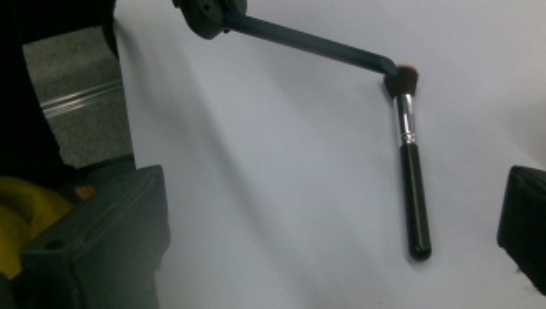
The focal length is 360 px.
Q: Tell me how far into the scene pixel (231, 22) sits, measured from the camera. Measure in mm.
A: 167 millimetres
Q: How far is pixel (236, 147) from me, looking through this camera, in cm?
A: 25.0 centimetres
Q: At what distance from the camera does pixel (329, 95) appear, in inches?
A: 10.8 inches
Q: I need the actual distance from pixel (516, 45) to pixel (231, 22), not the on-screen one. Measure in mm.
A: 260 millimetres
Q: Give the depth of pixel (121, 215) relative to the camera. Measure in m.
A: 0.072 metres
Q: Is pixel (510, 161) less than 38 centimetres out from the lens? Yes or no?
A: Yes
